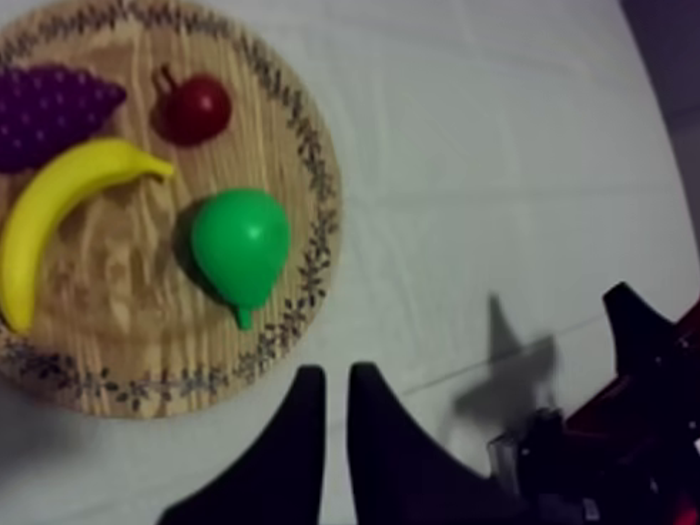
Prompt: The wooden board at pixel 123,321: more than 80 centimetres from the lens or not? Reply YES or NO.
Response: NO

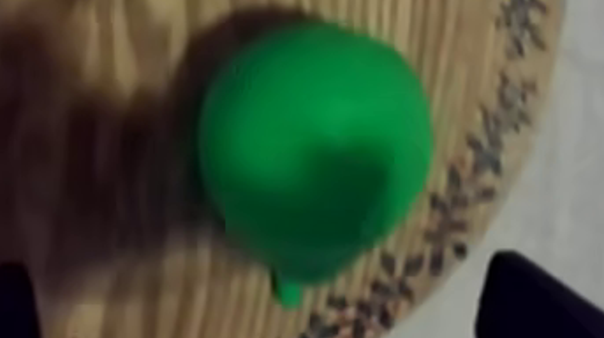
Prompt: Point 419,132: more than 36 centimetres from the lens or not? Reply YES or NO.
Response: NO

